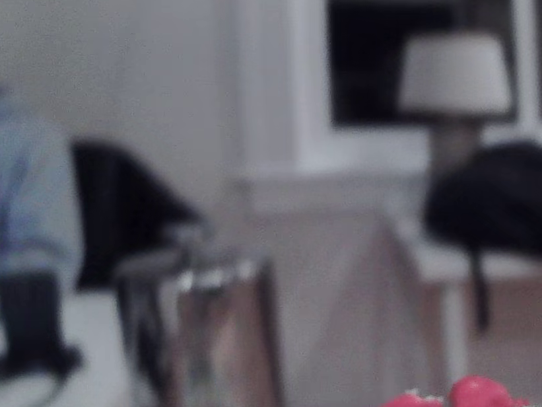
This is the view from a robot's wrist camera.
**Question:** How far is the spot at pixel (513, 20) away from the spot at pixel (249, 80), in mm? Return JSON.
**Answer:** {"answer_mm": 519}

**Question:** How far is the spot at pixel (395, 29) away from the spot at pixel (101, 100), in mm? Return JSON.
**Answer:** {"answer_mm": 576}

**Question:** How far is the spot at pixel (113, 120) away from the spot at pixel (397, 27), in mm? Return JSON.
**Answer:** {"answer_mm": 567}

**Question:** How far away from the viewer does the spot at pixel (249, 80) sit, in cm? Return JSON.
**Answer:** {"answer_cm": 149.1}

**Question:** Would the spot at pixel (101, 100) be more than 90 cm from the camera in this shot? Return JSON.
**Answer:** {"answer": true}

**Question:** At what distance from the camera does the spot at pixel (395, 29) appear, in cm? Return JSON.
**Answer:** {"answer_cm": 150.1}

